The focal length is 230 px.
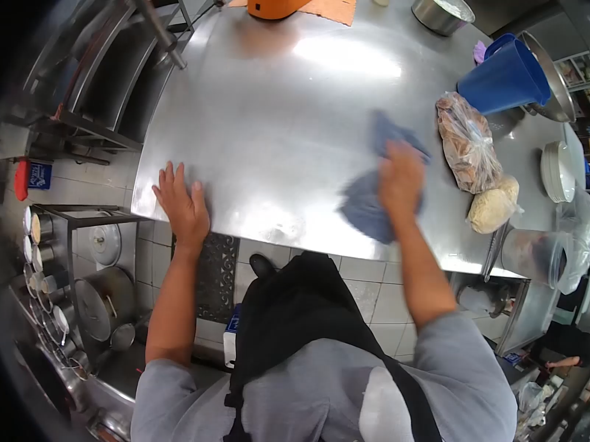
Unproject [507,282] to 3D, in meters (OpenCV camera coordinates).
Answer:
(1.475, 0.437, 1.018)

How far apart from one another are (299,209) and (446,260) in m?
0.39

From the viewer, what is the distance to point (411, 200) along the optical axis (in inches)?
16.39

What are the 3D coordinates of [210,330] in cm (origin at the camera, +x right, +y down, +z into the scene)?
(-64.2, 78.8, 145.1)

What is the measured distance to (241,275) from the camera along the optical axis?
1.32 metres

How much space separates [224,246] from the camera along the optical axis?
129.4 centimetres

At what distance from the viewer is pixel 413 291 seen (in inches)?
13.68

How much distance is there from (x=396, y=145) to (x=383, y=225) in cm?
17.7

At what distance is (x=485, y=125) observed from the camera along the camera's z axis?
39.6cm

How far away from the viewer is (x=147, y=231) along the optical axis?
1179 millimetres

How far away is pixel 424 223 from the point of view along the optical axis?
1.554 ft

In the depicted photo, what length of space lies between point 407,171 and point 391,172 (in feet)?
0.12

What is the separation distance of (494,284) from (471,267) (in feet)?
3.37

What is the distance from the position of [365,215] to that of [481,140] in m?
0.36

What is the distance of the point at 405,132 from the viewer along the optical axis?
1.452ft

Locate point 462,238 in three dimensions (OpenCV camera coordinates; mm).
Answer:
(437, 45, 476)

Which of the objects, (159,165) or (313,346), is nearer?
(313,346)

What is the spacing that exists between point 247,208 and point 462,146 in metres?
0.51

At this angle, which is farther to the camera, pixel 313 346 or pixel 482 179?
pixel 482 179

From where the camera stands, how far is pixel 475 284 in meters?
1.08
